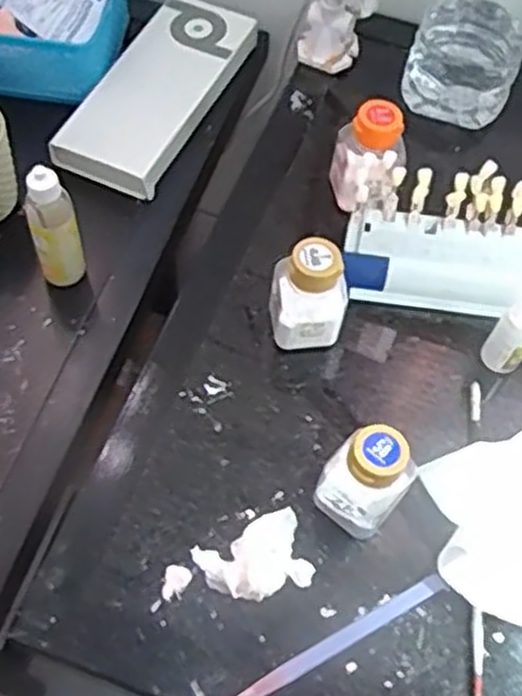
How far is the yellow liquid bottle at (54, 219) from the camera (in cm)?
55.4
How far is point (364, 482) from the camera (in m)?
0.40
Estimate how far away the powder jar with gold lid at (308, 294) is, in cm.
47.6
